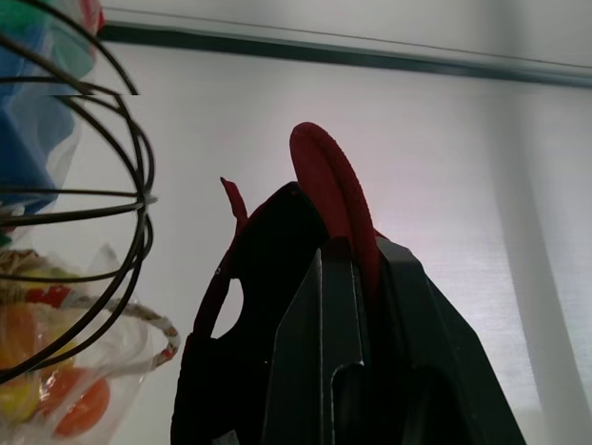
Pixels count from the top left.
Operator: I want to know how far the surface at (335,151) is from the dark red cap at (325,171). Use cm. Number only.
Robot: 0.6
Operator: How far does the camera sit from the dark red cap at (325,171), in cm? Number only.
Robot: 9.2
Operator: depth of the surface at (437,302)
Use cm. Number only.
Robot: 6.9
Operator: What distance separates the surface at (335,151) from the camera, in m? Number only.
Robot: 0.090
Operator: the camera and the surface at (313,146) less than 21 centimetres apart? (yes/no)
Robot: Yes.
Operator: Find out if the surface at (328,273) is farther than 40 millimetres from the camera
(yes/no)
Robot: Yes.
